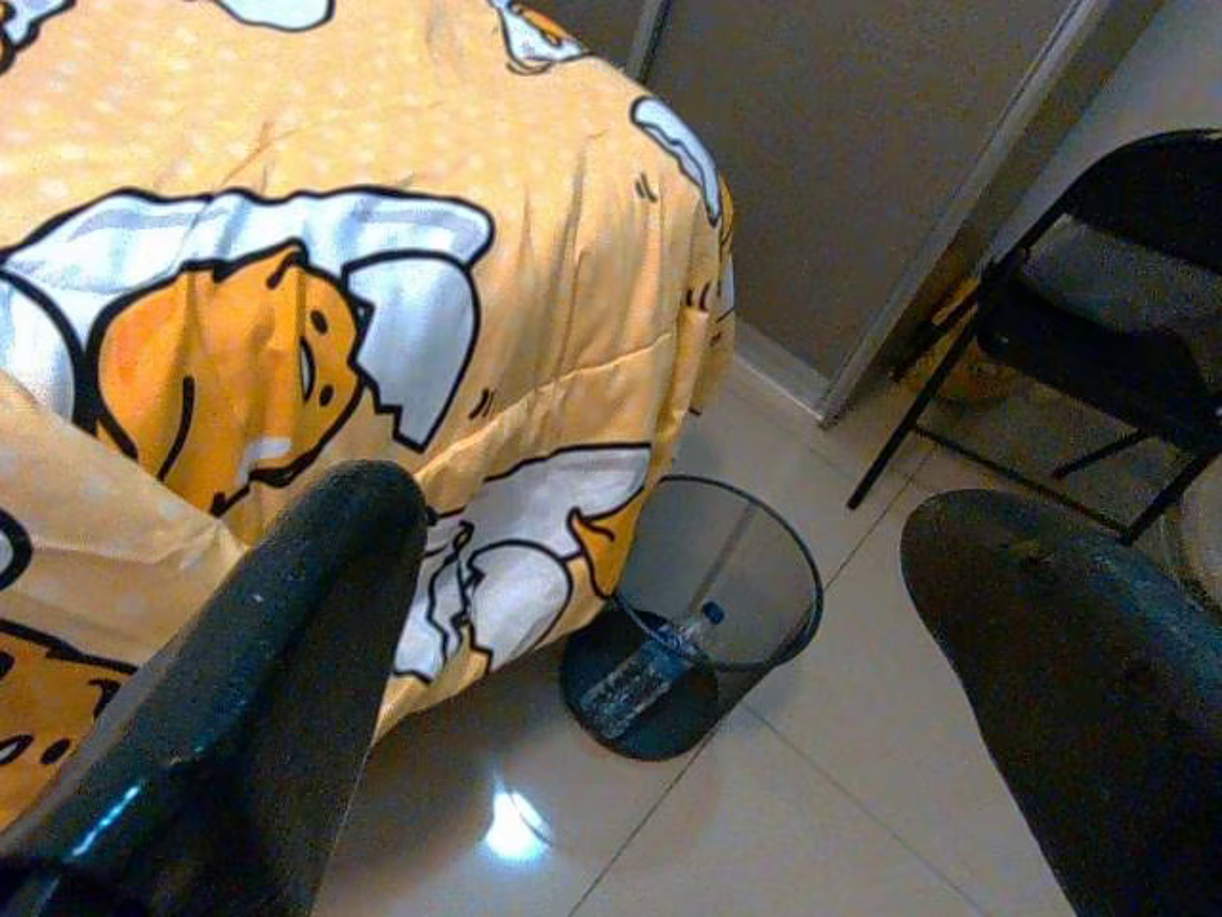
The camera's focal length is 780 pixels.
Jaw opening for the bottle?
Approx. 2.1 inches.

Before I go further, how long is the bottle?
Approx. 8.1 inches.

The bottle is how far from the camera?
Approx. 35.0 inches.

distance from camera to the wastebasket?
Approx. 36.0 inches.

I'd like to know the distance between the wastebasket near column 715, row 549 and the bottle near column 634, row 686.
Approx. 7.2 inches.

